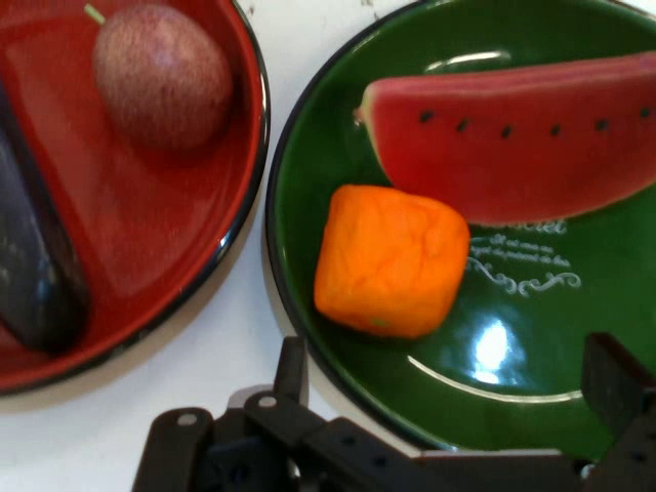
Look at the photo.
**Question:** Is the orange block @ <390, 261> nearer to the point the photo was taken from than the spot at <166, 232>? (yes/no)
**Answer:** Yes

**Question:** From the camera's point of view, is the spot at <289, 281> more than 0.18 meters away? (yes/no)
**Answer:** Yes

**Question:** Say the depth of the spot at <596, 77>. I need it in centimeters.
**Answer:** It's roughly 23.3 centimeters from the lens.

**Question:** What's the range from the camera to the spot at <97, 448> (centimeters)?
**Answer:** Approximately 27.4 centimeters.

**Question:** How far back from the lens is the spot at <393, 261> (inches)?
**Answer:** That's 9.2 inches.

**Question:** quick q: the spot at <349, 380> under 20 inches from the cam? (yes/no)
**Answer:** Yes

